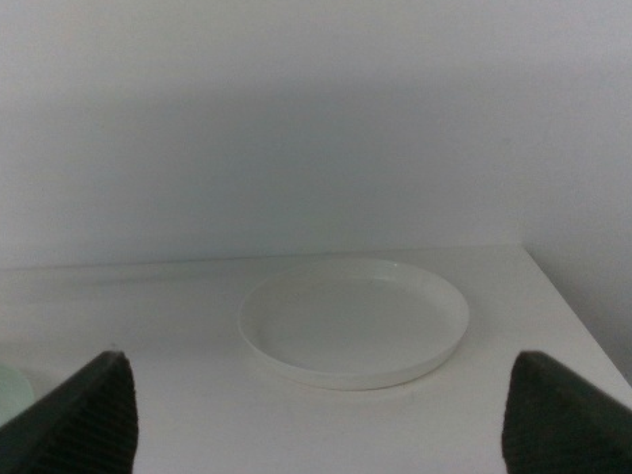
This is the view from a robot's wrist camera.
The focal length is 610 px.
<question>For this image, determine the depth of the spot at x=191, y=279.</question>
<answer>0.617 m</answer>
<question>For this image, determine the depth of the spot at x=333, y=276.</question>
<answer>0.581 m</answer>
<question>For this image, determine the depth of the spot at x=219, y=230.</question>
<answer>0.645 m</answer>
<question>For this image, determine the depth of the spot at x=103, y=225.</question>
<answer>0.641 m</answer>
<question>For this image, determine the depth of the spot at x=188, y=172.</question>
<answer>0.620 m</answer>
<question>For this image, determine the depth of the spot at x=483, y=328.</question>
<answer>0.507 m</answer>
